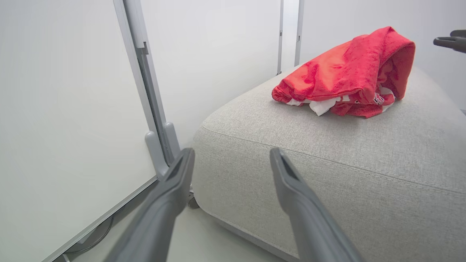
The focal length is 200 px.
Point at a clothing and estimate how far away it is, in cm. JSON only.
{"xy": [342, 69], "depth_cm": 32.6}
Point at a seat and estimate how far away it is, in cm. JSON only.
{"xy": [342, 170], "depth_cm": 28.3}
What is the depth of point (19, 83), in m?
0.35
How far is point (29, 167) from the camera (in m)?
0.39
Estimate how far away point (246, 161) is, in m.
0.36
